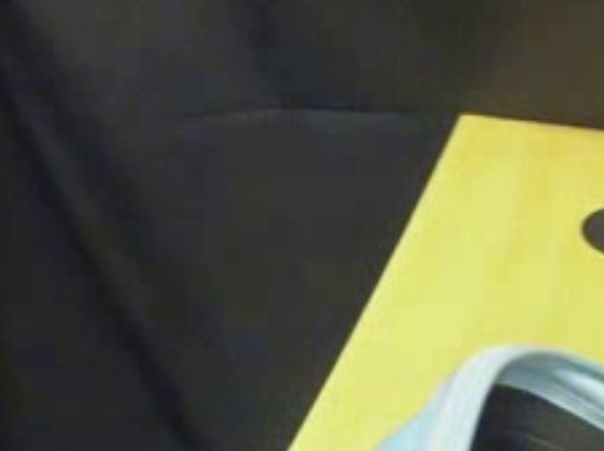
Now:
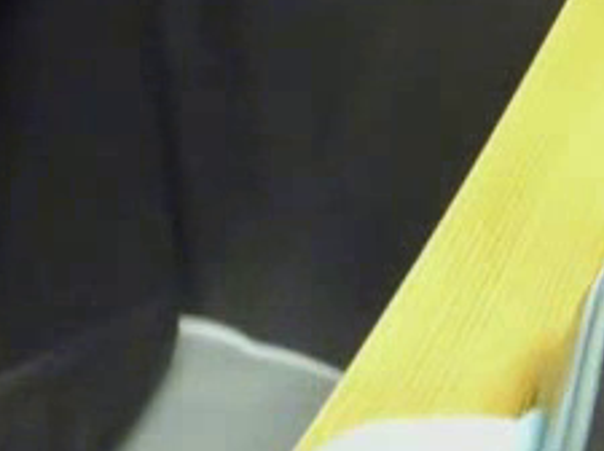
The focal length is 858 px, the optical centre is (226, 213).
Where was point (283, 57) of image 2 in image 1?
[239, 297]
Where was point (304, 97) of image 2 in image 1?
[273, 326]
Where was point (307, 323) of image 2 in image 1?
out of view
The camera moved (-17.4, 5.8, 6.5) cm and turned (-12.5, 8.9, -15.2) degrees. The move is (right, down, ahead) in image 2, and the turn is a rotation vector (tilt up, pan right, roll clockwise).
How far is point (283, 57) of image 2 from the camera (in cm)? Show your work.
In image 1: (239, 297)
Lens distortion: too large to triangulate
Depth by eye ≈ 79.1 cm
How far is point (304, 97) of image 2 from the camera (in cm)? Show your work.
In image 1: (273, 326)
Lens distortion: too large to triangulate
Depth by eye ≈ 81.4 cm
